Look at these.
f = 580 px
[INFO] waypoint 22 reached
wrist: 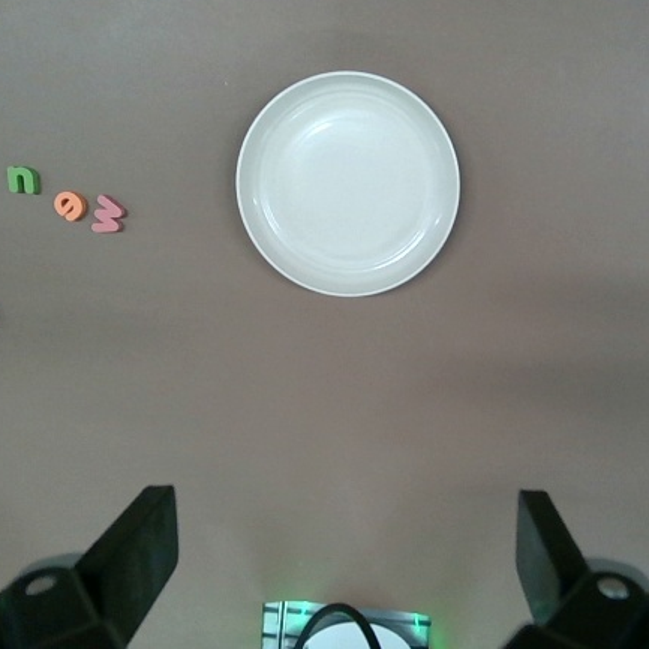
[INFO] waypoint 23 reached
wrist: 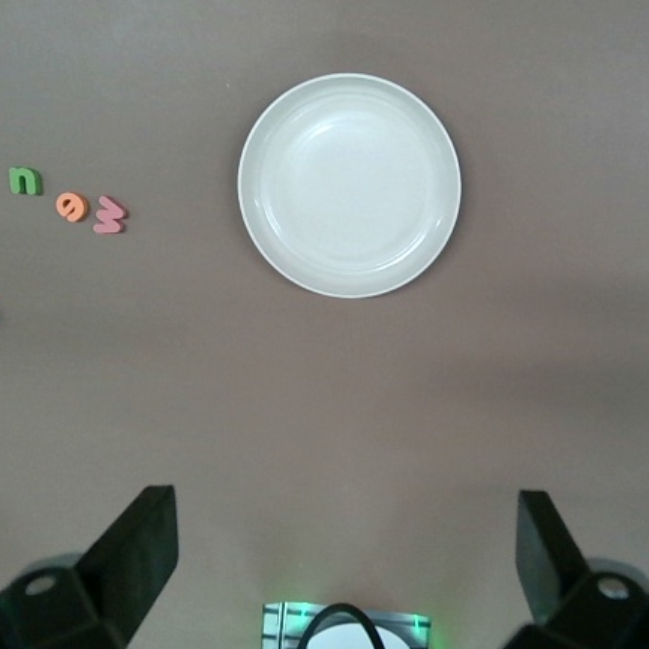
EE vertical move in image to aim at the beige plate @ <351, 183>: Up
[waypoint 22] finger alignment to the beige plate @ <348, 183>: Left 24 millimeters, up 115 millimeters
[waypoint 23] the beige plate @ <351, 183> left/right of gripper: Left
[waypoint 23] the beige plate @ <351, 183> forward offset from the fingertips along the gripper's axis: 386 millimeters
